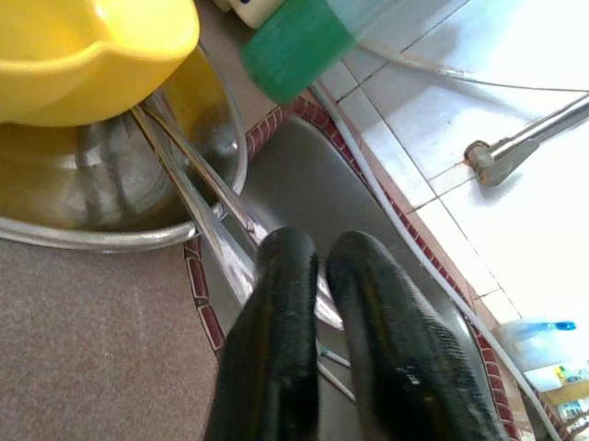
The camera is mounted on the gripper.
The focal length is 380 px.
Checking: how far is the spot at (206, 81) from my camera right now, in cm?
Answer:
Roughly 17.7 cm.
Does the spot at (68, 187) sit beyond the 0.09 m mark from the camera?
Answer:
Yes
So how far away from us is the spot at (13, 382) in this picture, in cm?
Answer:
The depth is 9.2 cm.
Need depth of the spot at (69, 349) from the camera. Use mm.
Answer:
Around 105 mm.
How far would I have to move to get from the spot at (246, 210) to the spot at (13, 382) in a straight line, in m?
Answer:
Best guess: 0.084 m.
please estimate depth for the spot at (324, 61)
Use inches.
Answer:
Maybe 11.3 in.
